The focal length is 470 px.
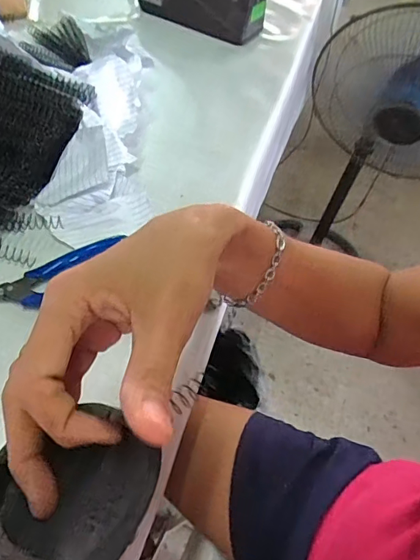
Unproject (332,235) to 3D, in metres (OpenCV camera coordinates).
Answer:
(0.383, -0.142, 1.522)

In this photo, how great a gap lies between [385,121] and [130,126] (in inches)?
22.68

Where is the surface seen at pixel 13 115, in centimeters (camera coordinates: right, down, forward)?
(-18.1, -15.1, 41.0)

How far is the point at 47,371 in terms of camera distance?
0.182 metres

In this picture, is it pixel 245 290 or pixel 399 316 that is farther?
pixel 399 316

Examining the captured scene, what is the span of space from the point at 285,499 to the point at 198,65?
0.538m

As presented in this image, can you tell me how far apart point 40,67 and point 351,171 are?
821mm

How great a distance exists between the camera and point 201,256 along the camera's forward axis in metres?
0.224

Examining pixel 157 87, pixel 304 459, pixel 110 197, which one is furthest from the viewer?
pixel 157 87

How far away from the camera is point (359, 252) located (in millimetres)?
1583

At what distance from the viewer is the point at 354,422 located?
121.4 cm

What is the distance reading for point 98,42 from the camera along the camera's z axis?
0.605 meters

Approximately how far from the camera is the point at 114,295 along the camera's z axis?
0.667ft

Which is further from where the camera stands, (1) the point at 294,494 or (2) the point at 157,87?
(2) the point at 157,87

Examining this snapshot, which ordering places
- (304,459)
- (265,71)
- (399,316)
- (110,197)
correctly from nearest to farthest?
(399,316) → (110,197) → (304,459) → (265,71)

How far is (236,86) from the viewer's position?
0.618 meters

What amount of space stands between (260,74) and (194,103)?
0.417 feet

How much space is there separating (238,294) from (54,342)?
5.42 inches

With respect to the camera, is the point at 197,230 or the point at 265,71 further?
the point at 265,71

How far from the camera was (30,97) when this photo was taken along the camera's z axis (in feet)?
1.393

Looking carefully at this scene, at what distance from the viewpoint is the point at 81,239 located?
0.421 meters

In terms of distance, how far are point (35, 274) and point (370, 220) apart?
139.6 centimetres

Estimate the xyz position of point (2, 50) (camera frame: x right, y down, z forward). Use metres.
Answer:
(-0.215, -0.237, 0.455)
